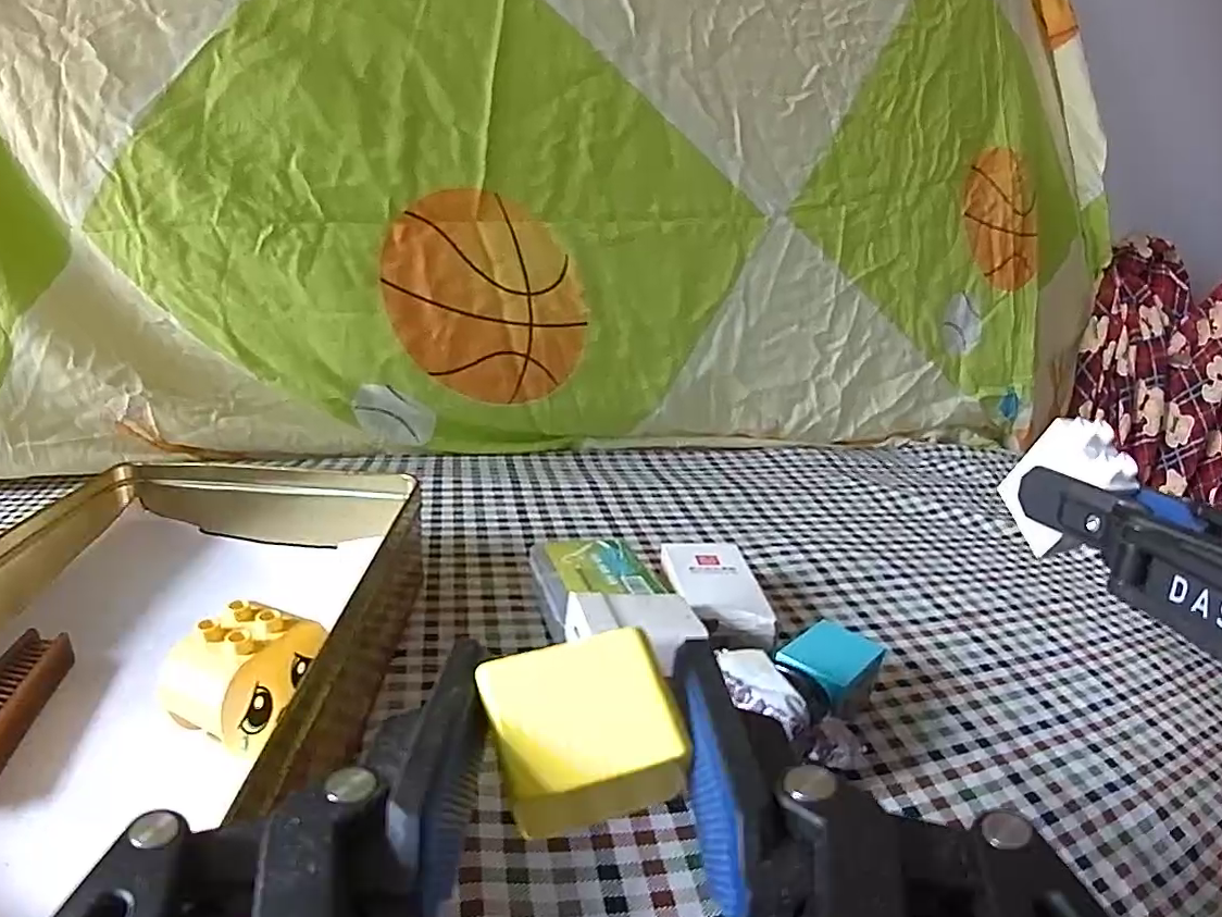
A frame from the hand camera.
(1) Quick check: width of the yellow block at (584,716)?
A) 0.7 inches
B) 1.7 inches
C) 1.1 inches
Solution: C
